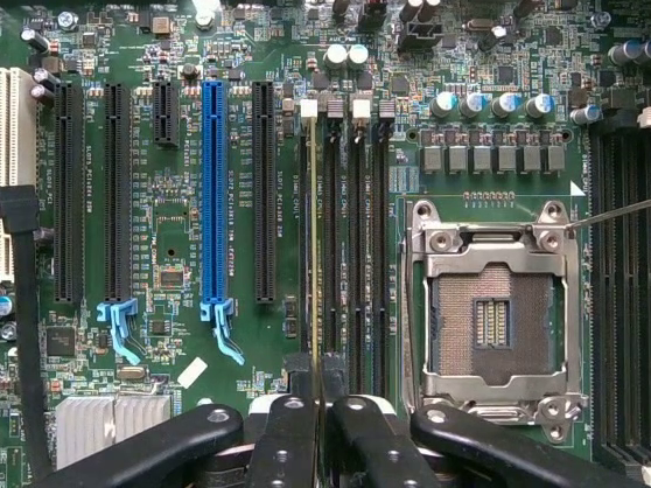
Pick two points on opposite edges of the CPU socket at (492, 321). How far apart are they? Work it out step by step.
Actual size ~ 6.7 cm
Edges: (425, 324), (580, 318)
Size in the image = sqrt((580 - 425)**2 + (324 - 318)**2) = 155 px
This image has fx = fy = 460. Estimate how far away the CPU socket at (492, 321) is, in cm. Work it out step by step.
Depth = focal length * actual size / size in the image = 460 * 6.7 / 155 = 19.9 cm
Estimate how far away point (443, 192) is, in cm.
19.6
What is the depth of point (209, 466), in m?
0.092
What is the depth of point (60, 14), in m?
0.195
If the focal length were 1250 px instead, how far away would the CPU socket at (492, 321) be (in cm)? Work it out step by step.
Depth = focal length * actual size / size in the image = 1250 * 6.7 / 155 = 54.0 cm
